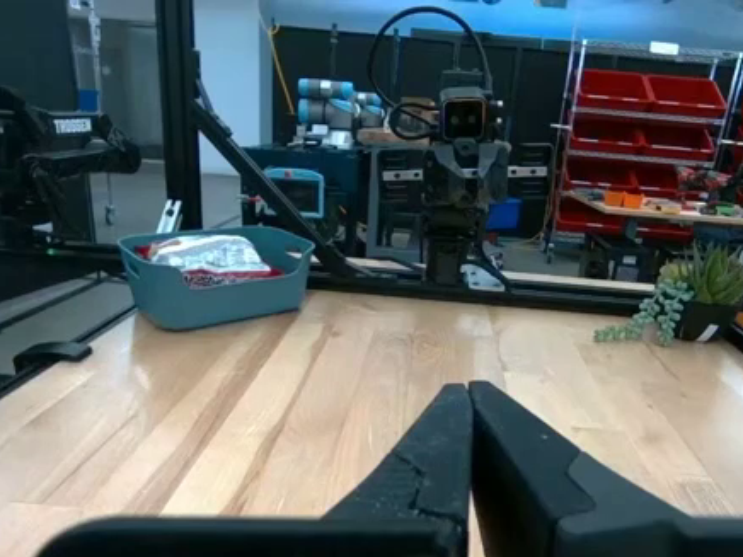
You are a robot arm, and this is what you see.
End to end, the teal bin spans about 19.5 cm.
